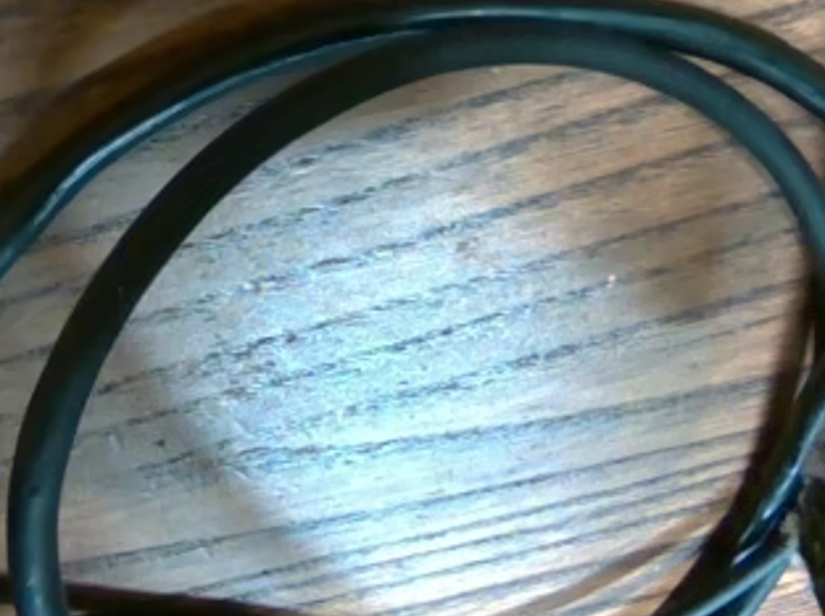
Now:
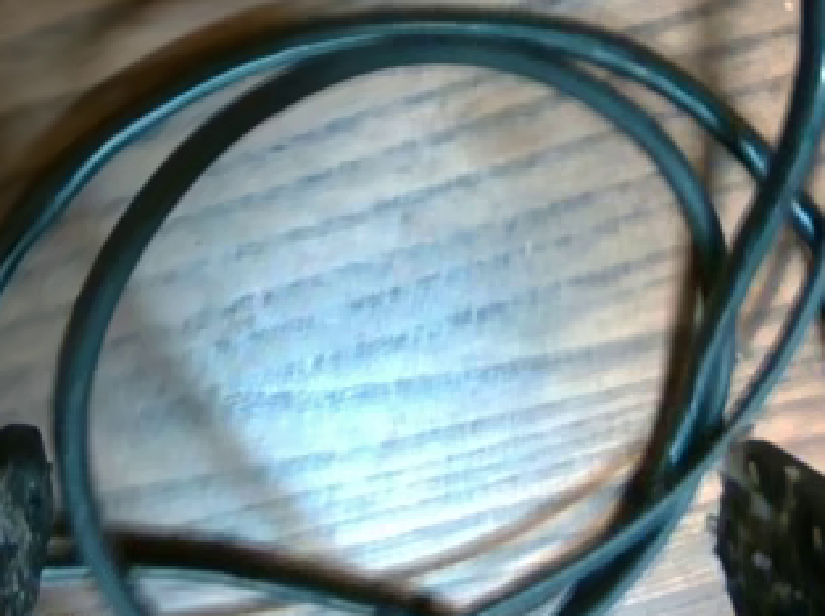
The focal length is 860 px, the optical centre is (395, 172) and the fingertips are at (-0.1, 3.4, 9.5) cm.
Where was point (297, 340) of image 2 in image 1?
[327, 388]
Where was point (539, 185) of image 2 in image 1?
[630, 208]
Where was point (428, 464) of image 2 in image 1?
[476, 524]
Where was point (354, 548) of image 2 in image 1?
[386, 614]
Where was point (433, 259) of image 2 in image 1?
[495, 294]
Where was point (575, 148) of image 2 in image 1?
[678, 163]
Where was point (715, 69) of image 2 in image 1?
out of view
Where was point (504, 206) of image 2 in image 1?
[586, 233]
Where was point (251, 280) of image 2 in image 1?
[272, 318]
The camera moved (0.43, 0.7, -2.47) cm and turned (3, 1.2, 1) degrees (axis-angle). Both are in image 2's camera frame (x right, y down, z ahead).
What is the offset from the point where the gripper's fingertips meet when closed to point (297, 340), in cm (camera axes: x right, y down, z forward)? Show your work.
Same point in image 1: (327, 388)
Lens distortion: small
Corrected for the turn = (327, 388) rotated by (-3, -1.2, -1) degrees = (312, 438)
Shift in y = 438 - 340 = 98 px
Pixels from centre = 438 - 172 = 266 px
Depth = (focal length * move down - pixels from centre * move ahead) / shift = (860 * 0.7 - 266 * (-2.47)) / 98 = (602 - (-657.02)) / 98 = 1259.02 / 98 = 12.8 cm
Right of the camera = (x - centre x) * depth / focal length = (297 - 395) * 12.8 / 860 = -1.5 cm
Down from the camera = (y - centre y) * depth / focal length = (340 - 172) * 12.8 / 860 = 2.5 cm
From the fingertips = (right, down, depth) - fingertips = (-1.5, 2.5, 12.8) - (-0.1, 3.4, 9.5) = (-1.4, -0.9, 3.3) cm
Would closing now pinch that exact spot? no
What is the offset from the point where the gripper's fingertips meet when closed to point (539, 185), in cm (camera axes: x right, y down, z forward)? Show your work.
Same point in image 1: (630, 208)
Lens distortion: small
Corrected for the turn = (630, 208) rotated by (-3, -1.2, -1) degrees = (613, 249)
Shift in x = 613 - 539 = 74 px
Pixels from centre = 613 - 395 = 218 px
Depth = (focal length * move right - pixels from centre * move ahead) / shift = (860 * 0.43 - 218 * (-2.47)) / 74 = (369.8 - (-538.46)) / 74 = 908.26 / 74 = 12.3 cm
Right of the camera = (x - centre x) * depth / focal length = (539 - 395) * 12.3 / 860 = 2.1 cm
Down from the camera = (y - centre y) * depth / focal length = (185 - 172) * 12.3 / 860 = 0.2 cm
From the fingertips = (right, down, depth) - fingertips = (2.1, 0.2, 12.3) - (-0.1, 3.4, 9.5) = (2.2, -3.2, 2.8) cm
Would closing now pinch that exact spot? no
